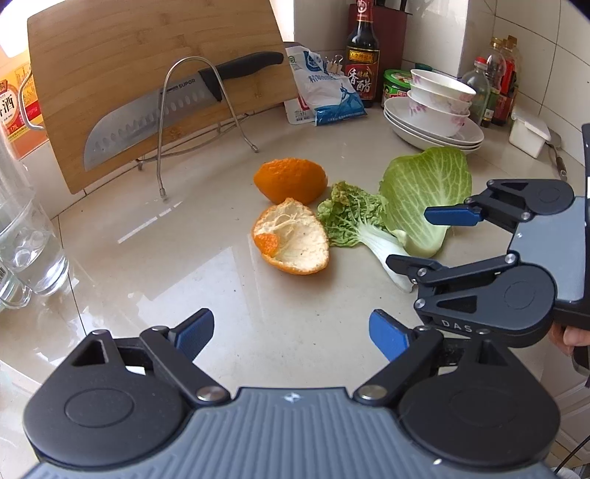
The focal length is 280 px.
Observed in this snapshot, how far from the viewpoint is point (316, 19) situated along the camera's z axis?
0.415 meters

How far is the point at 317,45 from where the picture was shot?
1.511 feet

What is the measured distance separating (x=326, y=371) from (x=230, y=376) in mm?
67

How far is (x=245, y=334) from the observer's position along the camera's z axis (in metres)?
0.196

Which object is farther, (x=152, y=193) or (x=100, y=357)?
(x=152, y=193)

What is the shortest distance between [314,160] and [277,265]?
0.201 m

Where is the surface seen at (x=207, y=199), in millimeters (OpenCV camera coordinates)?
(-96, -56, 300)

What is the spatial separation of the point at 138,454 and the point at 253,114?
52.2 centimetres

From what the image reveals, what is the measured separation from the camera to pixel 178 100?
27.1 cm

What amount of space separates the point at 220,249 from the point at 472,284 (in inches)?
8.22

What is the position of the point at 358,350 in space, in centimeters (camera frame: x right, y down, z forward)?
(4.8, 7.4, 18.7)

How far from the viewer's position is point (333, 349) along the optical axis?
18.8 cm

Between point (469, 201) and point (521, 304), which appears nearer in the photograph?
point (521, 304)

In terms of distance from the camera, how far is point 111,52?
0.663 ft

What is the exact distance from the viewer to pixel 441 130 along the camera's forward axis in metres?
0.353

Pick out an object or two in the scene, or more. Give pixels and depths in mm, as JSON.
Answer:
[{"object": "open orange peel", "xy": [291, 243], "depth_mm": 231}, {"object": "large cabbage leaf", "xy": [424, 192], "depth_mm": 254}, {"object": "vinegar bottle", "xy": [363, 55], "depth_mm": 415}, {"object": "bamboo cutting board", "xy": [148, 74], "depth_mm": 240}, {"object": "crinkled leaf", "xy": [350, 216], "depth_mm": 268}, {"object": "knife", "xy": [166, 111], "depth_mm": 267}]

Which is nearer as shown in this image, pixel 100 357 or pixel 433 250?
pixel 100 357

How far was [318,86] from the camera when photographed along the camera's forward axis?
0.404 m
